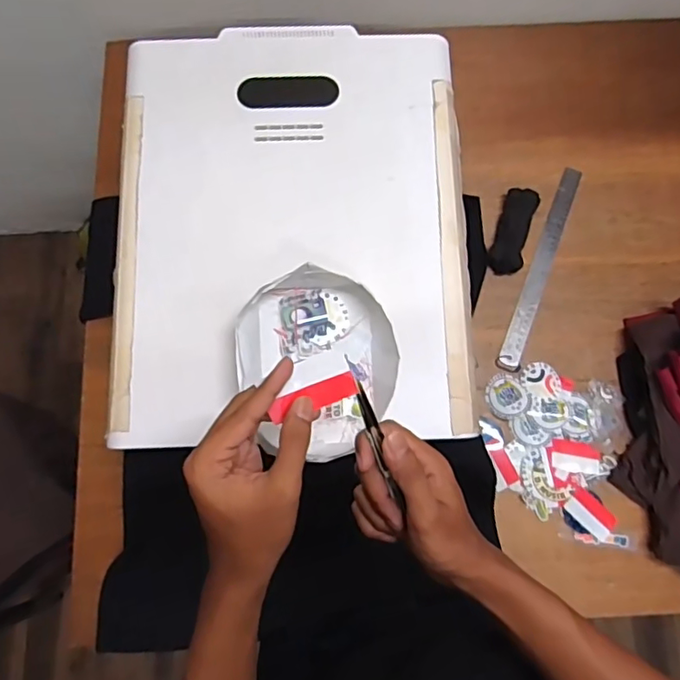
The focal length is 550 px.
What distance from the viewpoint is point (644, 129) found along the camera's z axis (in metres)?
0.884

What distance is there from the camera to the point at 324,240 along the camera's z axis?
0.635 meters

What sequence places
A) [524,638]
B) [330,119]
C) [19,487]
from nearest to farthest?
[524,638] → [330,119] → [19,487]

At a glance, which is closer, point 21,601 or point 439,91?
point 439,91

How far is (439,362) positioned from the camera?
0.605m

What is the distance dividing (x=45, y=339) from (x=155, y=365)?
1143 mm

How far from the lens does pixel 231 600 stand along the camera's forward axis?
361mm

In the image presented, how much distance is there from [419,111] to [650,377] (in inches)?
17.80

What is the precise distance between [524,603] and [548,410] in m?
0.396

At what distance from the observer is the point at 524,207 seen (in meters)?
0.796

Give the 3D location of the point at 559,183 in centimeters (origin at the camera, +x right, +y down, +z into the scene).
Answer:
(33.3, -23.7, 83.1)

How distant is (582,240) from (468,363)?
1.103 ft

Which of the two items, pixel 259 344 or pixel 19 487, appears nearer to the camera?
pixel 259 344

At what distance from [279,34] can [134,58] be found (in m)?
0.185

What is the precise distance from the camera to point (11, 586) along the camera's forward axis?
908mm

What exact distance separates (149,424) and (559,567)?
55.1 centimetres

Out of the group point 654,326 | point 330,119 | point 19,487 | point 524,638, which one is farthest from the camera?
point 19,487

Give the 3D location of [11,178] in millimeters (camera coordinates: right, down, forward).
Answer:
(-967, -475, 1611)

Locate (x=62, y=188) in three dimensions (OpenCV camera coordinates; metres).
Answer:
(-0.838, -0.459, 1.652)

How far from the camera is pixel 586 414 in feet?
2.463

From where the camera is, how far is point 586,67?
0.864m

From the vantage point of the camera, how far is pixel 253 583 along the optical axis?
364 mm

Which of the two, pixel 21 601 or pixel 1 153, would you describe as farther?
pixel 1 153
